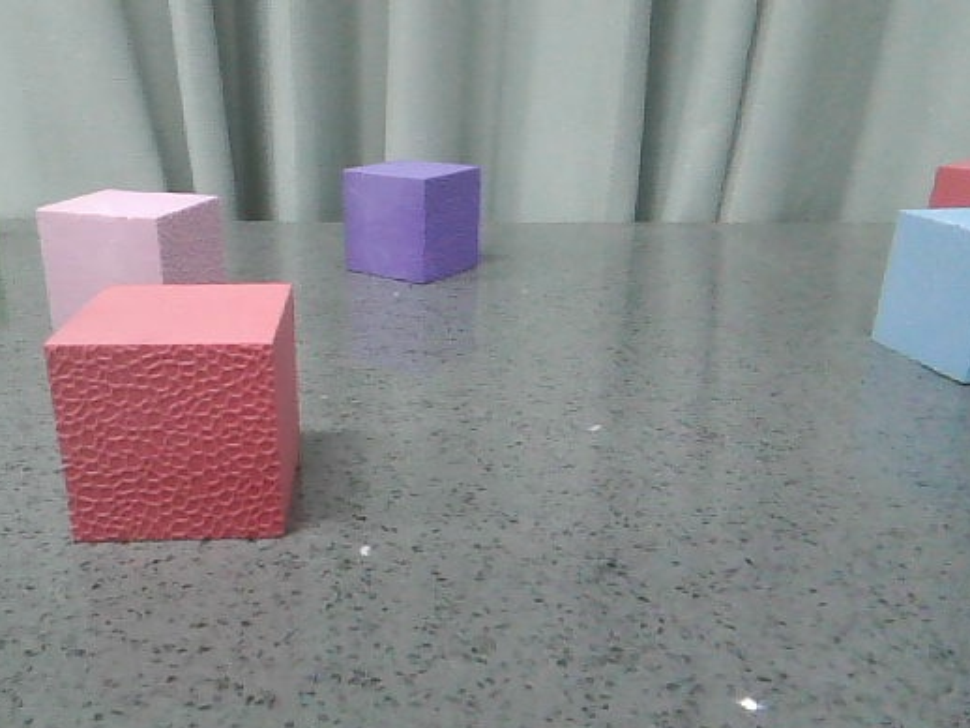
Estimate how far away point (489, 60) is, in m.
0.73
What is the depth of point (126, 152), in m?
0.68
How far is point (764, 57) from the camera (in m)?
0.66
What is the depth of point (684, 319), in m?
0.72
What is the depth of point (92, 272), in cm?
42.0
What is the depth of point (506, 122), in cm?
72.2
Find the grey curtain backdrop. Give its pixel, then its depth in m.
(566, 111), 0.676 m
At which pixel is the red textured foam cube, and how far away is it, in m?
(178, 405), 0.250 m
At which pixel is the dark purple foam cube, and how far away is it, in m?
(418, 223), 0.518 m
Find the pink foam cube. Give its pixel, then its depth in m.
(117, 238), 0.410 m
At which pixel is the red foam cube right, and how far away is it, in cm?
(954, 186), 54.5 cm
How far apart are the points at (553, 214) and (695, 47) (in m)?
0.15
